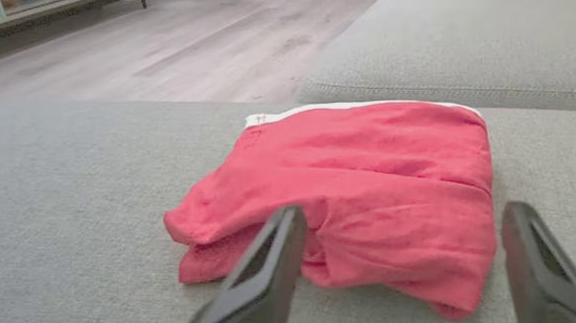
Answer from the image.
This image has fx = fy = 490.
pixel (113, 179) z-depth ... 38.1 centimetres
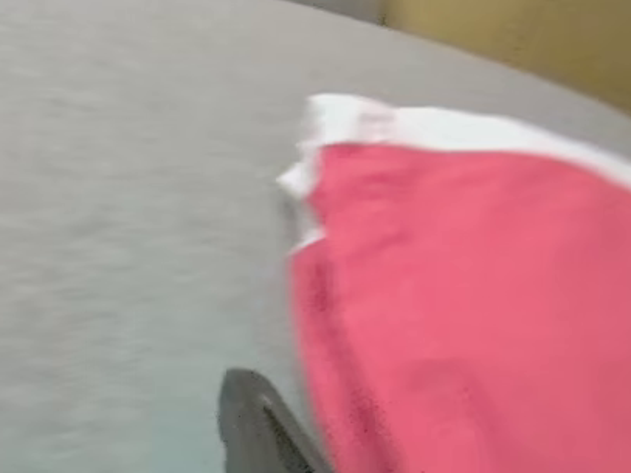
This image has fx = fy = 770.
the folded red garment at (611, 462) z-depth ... 14.9 centimetres
